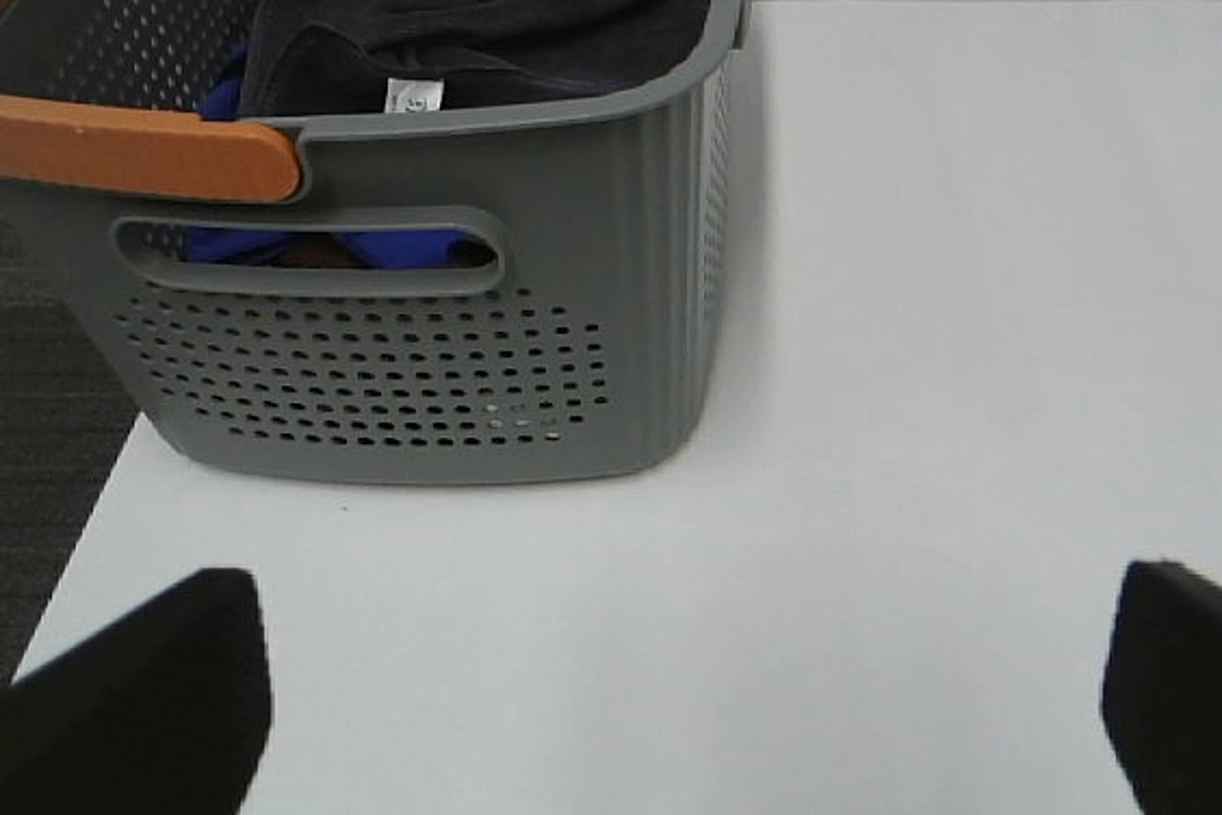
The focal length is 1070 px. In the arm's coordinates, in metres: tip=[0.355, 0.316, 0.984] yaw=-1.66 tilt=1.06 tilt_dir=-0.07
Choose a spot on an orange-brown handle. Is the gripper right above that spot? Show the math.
Orange-brown handle: pixel (141, 150)
Spot straight below the gripper: below the image
Offset right in the image ≈ -0.151 m
Offset up in the image ≈ 0.181 m
Image right, in the arm's axes = (cos(yaw), sin(yaw)) = (cos(-1.66), sin(-1.66)) = (-0.089, -0.996)
Image up, in the arm's axes = (-sin(yaw), cos(yaw)) = (0.996, -0.089)
Move = offset right · image right + offset up · image up = -0.151 · (-0.089, -0.996) + 0.181 · (0.996, -0.089) = (0.194, 0.134) m
New position = tip + move = (0.355, 0.316) + (0.194, 0.134) = (0.549, 0.450) m
Distance to move = √(0.194² + 0.134²) = 0.236 m
Lined up (within 0.02 m)? 0.236 ≥ 0.02, so no
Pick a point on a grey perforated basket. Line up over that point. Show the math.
Grey perforated basket: pixel (412, 356)
Spot straight below the gripper: below the image
Offset right in the image ≈ -0.098 m
Offset up in the image ≈ 0.188 m
Image right, in the arm's axes = (cos(yaw), sin(yaw)) = (cos(-1.66), sin(-1.66)) = (-0.089, -0.996)
Image up, in the arm's axes = (-sin(yaw), cos(yaw)) = (0.996, -0.089)
Move = offset right · image right + offset up · image up = -0.098 · (-0.089, -0.996) + 0.188 · (0.996, -0.089) = (0.196, 0.081) m
New position = tip + move = (0.355, 0.316) + (0.196, 0.081) = (0.551, 0.397) m
Distance to move = √(0.196² + 0.081²) = 0.212 m
Lined up before moving (within 0.02 m)? 0.212 ≥ 0.02, so no
